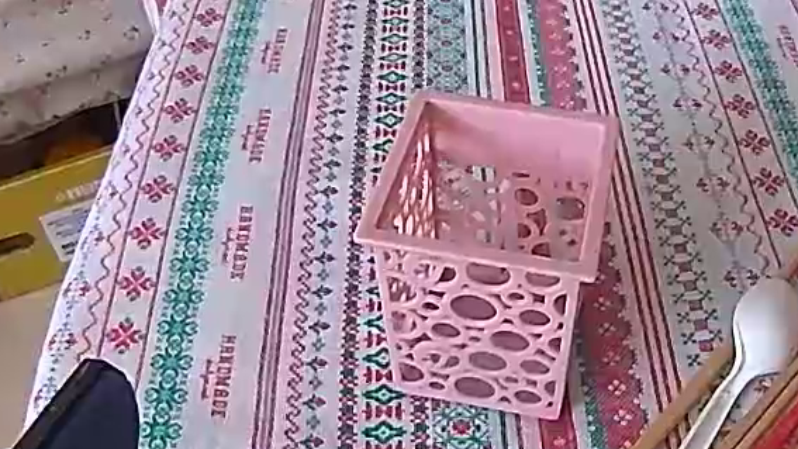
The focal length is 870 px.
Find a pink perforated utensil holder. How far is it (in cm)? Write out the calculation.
Pixel: (483, 216)
Edges: (451, 400), (503, 103)
Apparent size = sqrt((503 - 451)**2 + (400 - 103)**2) = 302 px
Real size ~ 11.8 cm
Depth = focal length * real size / apparent size = 870 * 11.8 / 302 = 34.0 cm
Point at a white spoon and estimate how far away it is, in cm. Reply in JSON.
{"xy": [764, 330], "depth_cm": 34.4}
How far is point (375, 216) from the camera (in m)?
0.279
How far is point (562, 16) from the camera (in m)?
0.529
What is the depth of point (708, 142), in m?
0.453
